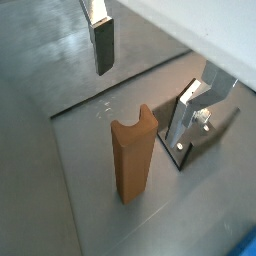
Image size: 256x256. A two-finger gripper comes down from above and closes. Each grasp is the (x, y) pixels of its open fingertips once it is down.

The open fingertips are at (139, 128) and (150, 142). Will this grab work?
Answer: No

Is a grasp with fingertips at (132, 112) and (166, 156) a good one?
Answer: Yes

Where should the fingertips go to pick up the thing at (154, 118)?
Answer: [[106, 159], [157, 130]]

